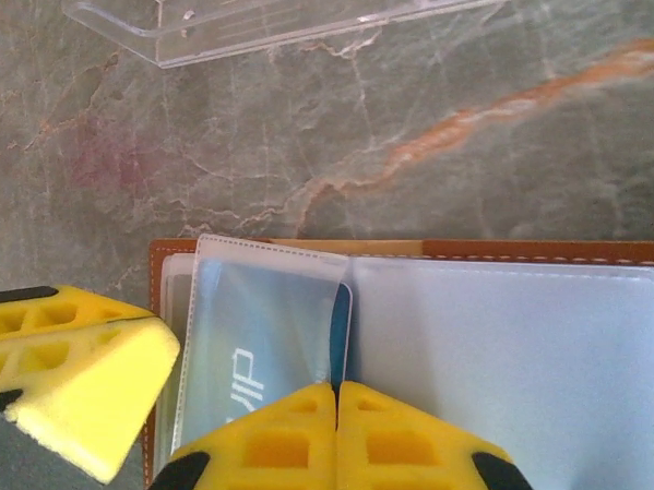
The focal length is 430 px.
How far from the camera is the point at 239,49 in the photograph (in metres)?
0.123

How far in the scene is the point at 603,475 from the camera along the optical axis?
6.8 centimetres

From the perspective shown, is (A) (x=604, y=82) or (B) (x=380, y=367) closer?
(A) (x=604, y=82)

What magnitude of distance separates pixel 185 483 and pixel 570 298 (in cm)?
6.5

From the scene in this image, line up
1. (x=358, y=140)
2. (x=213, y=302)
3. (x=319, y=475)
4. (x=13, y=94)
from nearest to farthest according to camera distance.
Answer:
1. (x=319, y=475)
2. (x=358, y=140)
3. (x=213, y=302)
4. (x=13, y=94)

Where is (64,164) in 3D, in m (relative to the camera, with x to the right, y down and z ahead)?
(-0.117, -0.036, 0.193)

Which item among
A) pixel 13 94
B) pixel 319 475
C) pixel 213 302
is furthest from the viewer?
pixel 13 94

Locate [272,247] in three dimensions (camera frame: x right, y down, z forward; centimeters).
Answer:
(-1.4, 0.1, 10.8)

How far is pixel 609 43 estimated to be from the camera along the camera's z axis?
0.069 m

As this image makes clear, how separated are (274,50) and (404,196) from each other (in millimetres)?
57

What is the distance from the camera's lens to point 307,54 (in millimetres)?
108

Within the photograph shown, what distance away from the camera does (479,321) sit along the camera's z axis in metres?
0.079

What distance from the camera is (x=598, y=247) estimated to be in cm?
7.0

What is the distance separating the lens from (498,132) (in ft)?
0.264

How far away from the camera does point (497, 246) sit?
8.0 cm

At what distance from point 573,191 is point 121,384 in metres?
0.113

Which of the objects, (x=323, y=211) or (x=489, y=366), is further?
(x=323, y=211)

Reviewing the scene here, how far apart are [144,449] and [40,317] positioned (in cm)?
6.5

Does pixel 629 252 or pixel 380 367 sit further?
pixel 380 367

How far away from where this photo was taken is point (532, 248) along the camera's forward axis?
76mm

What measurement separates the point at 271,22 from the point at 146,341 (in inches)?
3.64

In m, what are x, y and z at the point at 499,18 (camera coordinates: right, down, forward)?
(0.033, -0.043, 0.080)

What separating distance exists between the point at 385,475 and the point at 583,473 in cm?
3.7
